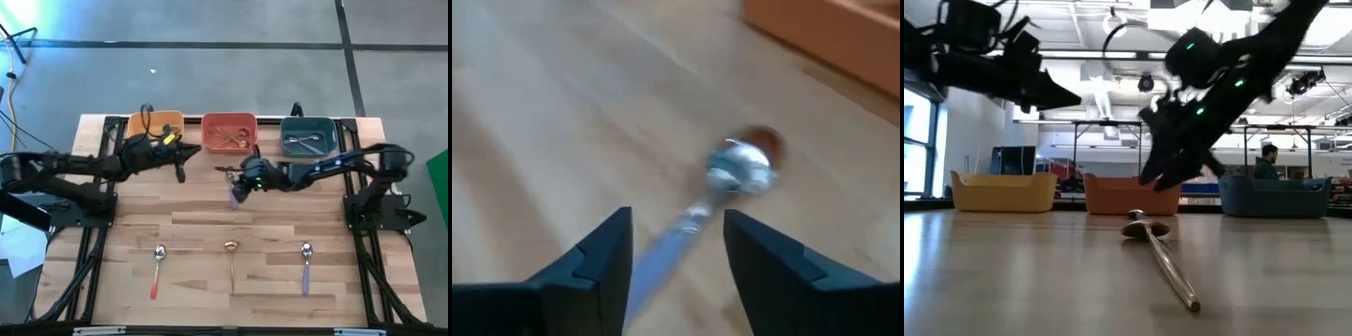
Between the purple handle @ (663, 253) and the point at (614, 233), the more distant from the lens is the purple handle @ (663, 253).
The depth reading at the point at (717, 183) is 17.0 cm.
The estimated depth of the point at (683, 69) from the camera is 21.5 cm.
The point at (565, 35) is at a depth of 25.7 cm.
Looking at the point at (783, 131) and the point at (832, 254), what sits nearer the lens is the point at (832, 254).
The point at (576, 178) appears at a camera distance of 19.5 cm.
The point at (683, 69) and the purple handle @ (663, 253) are 12.8 cm apart.
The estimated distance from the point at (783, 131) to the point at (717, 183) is 5.1 cm.
